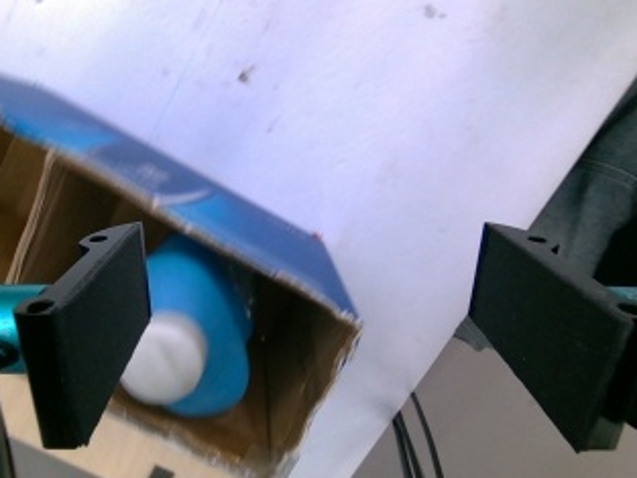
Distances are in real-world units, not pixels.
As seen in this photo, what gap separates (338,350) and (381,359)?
0.637 feet

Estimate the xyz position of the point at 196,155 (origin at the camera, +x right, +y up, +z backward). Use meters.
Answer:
(-0.094, 0.064, -0.332)

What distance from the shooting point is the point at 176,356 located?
183 millimetres

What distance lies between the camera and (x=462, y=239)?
14.70 inches

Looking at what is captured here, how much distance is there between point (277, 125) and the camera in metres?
0.335

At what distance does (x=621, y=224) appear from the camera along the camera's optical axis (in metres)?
0.493

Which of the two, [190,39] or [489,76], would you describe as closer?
[190,39]

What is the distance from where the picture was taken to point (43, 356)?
65 mm

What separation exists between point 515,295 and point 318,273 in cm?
14.6

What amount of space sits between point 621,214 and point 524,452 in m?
0.938

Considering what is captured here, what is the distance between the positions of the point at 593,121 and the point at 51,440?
1.349ft

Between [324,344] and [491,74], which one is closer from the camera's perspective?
[324,344]

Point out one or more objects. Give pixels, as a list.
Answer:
- bottle (188, 332)

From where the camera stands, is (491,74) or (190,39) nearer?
(190,39)

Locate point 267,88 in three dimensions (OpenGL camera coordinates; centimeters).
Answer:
(-3.9, 11.3, -32.8)

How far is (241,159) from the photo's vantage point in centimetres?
33.7

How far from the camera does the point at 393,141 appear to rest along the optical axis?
1.144ft

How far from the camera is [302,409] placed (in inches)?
8.41
